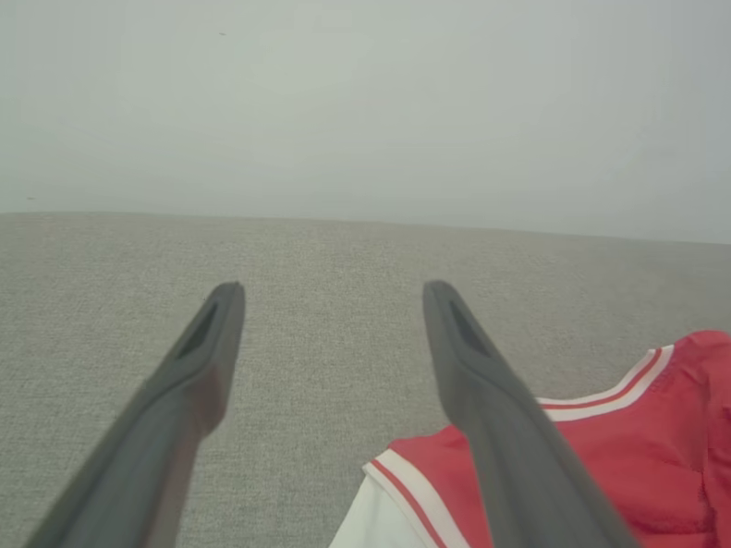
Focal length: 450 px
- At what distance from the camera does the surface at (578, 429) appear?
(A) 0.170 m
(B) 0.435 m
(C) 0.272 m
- C
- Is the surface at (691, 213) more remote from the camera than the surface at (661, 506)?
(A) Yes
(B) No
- A
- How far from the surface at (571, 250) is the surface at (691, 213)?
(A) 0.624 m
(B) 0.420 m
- B
